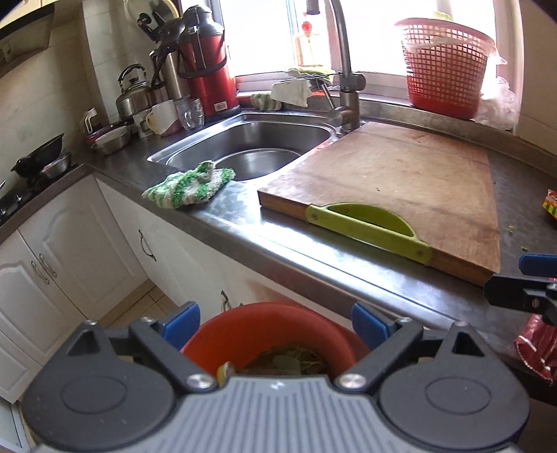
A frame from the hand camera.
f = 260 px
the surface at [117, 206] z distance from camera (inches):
29.7
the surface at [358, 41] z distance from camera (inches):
22.5
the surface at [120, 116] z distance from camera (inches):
31.6
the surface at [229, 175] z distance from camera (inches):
14.7
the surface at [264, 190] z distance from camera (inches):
11.4
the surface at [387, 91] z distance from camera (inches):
23.7
